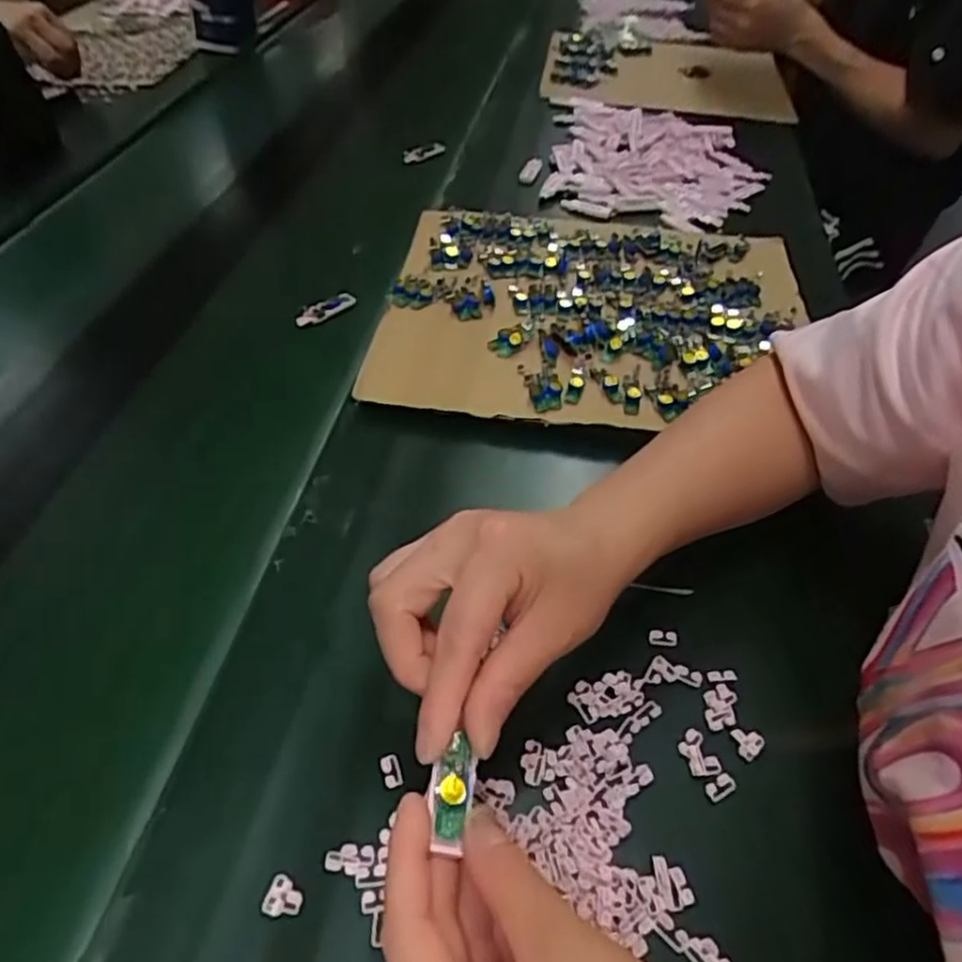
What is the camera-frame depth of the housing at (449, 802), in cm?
26.3
